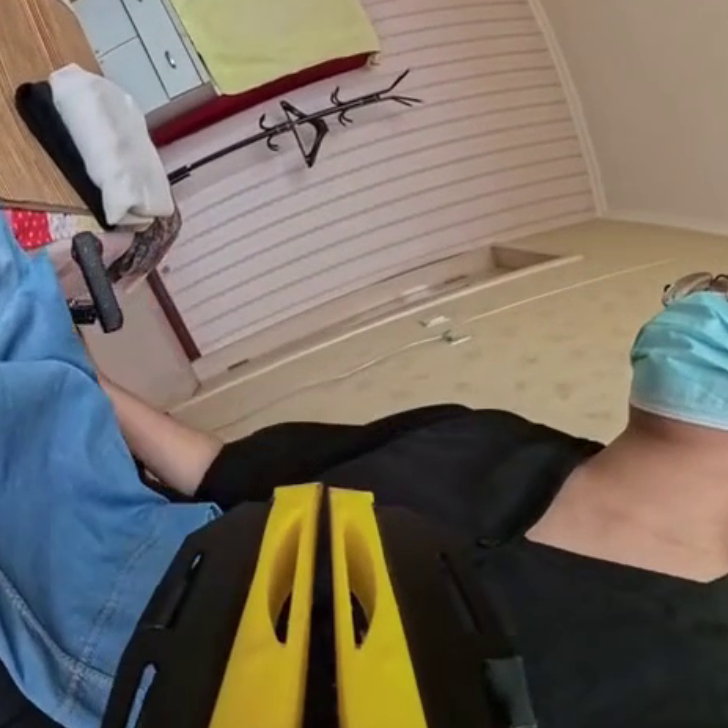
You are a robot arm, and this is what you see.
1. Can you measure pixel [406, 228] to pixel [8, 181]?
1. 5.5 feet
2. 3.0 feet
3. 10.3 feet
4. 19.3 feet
3
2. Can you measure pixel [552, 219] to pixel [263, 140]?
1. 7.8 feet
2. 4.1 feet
1
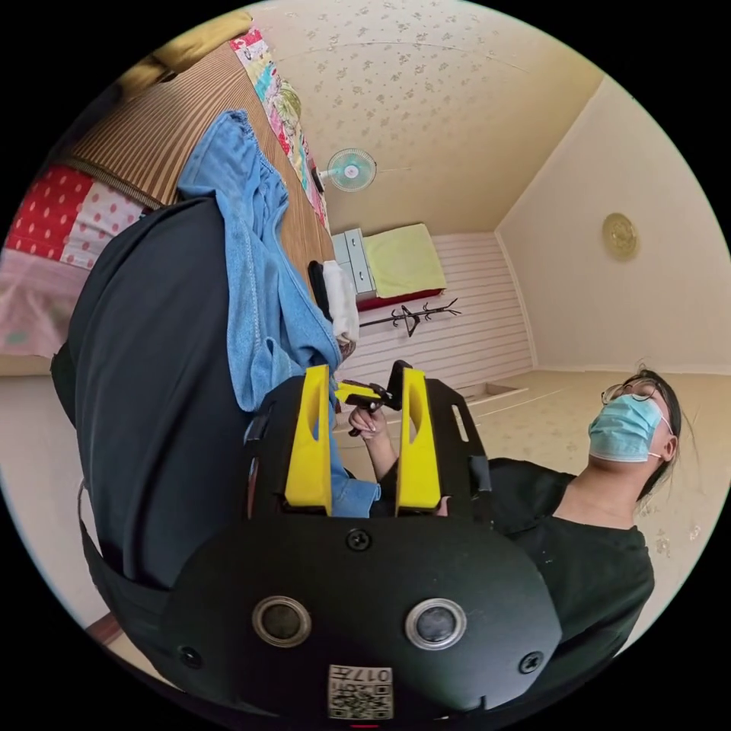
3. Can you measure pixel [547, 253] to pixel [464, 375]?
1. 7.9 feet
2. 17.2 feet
1
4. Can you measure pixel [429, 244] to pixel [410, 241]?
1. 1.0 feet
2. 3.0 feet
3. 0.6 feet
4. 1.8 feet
1
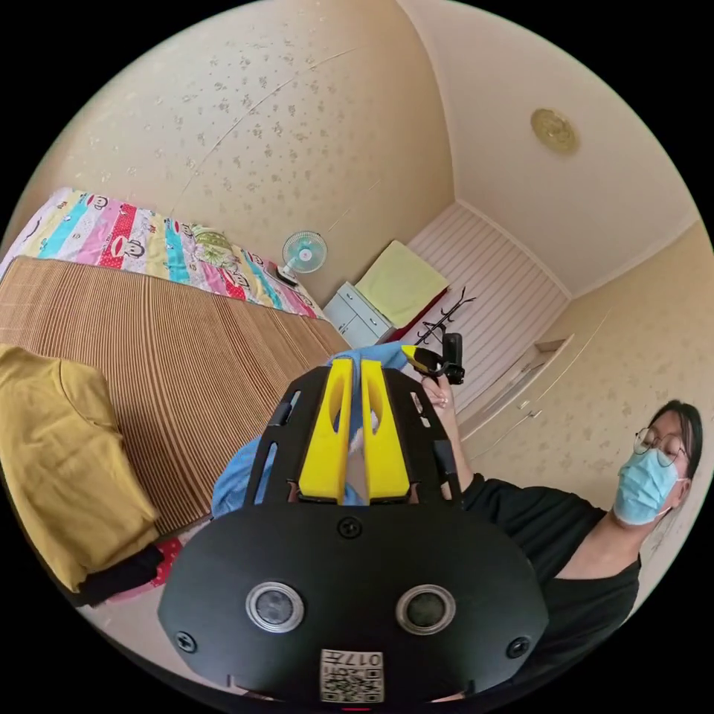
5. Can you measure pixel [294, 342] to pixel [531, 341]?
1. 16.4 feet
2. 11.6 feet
2
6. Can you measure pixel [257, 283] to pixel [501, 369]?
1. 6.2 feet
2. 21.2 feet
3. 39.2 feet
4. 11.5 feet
4
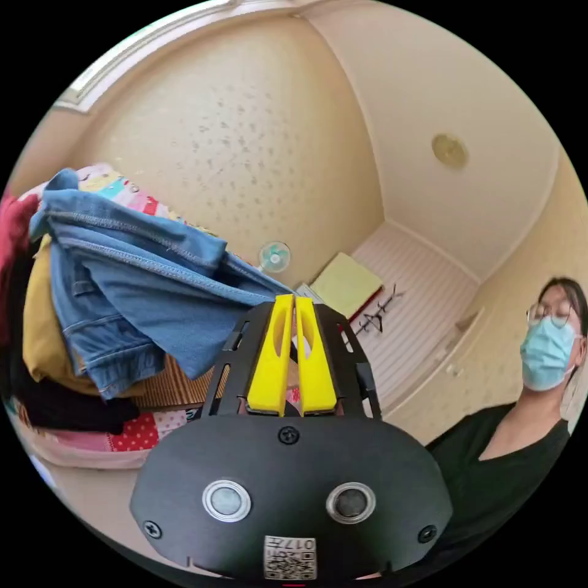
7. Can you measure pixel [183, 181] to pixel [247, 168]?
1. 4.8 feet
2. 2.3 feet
2
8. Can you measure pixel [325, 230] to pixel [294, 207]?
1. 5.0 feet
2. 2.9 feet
2
